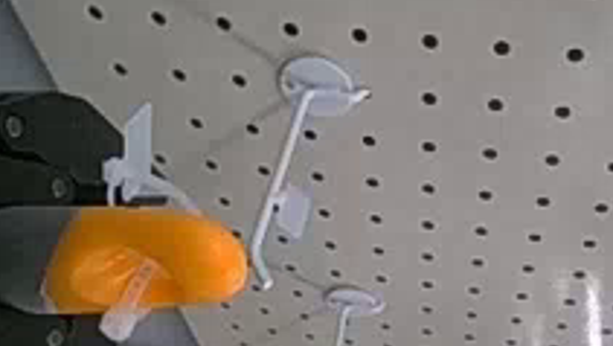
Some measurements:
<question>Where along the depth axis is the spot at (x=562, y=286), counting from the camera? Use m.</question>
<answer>0.344</answer>
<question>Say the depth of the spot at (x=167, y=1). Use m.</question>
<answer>0.279</answer>
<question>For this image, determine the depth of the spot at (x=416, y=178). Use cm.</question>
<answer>31.2</answer>
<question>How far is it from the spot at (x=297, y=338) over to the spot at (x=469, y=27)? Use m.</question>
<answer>0.297</answer>
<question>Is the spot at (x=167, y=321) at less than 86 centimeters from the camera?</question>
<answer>yes</answer>
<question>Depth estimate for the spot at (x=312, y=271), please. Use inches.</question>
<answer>15.7</answer>
